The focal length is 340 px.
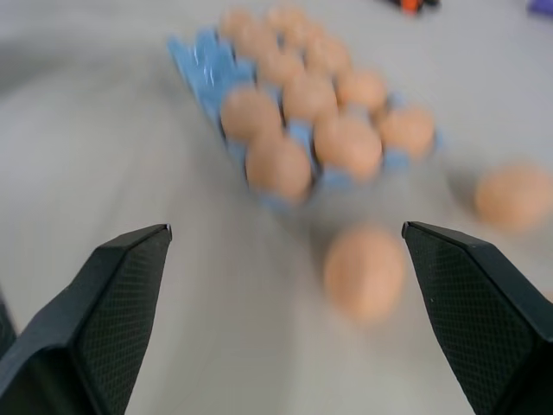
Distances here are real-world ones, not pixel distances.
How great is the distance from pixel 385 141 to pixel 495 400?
0.696ft

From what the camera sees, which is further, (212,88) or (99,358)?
(212,88)

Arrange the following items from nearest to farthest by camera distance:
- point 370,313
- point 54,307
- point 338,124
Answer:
point 54,307, point 370,313, point 338,124

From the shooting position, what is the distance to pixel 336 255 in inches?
6.85

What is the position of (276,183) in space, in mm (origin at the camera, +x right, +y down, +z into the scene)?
(3, -14, 208)

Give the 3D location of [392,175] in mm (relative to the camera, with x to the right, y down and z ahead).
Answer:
(89, -24, 251)

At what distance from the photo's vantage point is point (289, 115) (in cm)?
24.7

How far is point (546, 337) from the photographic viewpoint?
54 mm

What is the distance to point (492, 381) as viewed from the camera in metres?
0.063

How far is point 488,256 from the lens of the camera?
7.1cm

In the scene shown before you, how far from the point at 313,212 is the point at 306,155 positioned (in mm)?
38

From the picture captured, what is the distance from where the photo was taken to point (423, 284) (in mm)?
93

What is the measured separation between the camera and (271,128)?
0.231 meters

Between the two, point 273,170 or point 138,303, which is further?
point 273,170

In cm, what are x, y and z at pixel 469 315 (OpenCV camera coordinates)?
(4.1, 2.2, 6.9)

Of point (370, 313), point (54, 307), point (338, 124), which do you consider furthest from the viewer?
point (338, 124)

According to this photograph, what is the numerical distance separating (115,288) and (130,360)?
0.064ft

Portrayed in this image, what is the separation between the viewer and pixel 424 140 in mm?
252

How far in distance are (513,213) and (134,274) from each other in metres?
0.221

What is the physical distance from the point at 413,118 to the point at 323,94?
0.070 metres

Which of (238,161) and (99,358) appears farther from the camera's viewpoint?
(238,161)

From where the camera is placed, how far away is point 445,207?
0.767 feet

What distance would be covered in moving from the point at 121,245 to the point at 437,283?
0.075 meters
